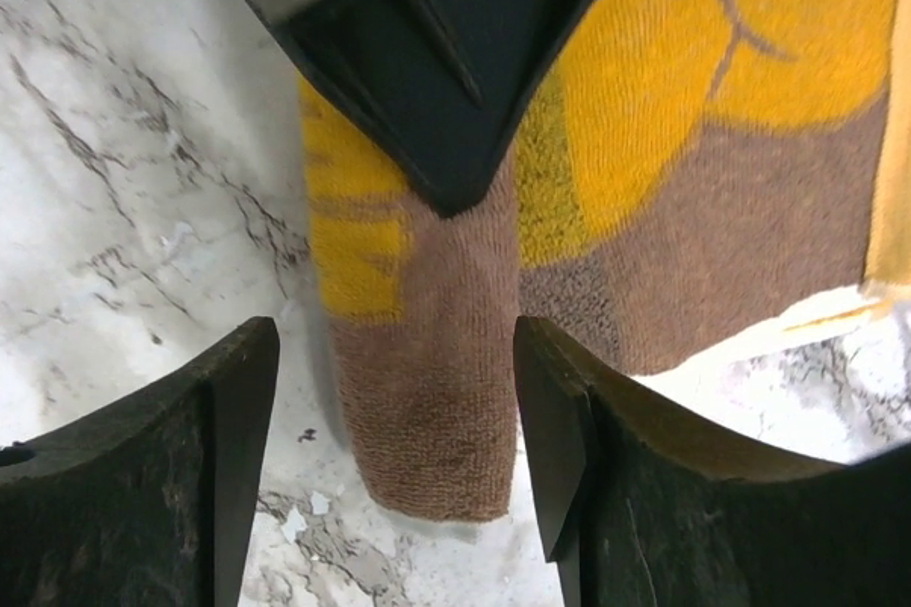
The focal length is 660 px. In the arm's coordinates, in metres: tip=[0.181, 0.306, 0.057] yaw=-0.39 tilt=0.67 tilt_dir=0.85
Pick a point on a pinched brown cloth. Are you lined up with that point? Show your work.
Pinched brown cloth: pixel (708, 197)
Spot straight below the gripper: (382, 304)
Gap right in the image ≈ 0.102 m
Gap up in the image ≈ 0.020 m
Image right, in the arm's axes = (cos(yaw), sin(yaw)) = (cos(-0.39), sin(-0.39)) = (0.925, -0.380)
Image up, in the arm's axes = (-sin(yaw), cos(yaw)) = (0.380, 0.925)
Move = gap right × image right + gap up × image up = 0.102 × (0.925, -0.380) + 0.020 × (0.380, 0.925) = (0.102, -0.020) m
New position = tip + move = (0.181, 0.306) + (0.102, -0.020) = (0.283, 0.286) m
Distance to move = √(0.102² + (-0.020)²) = 0.104 m
Lined up (within 0.02 m)? 0.104 ≥ 0.02, so no
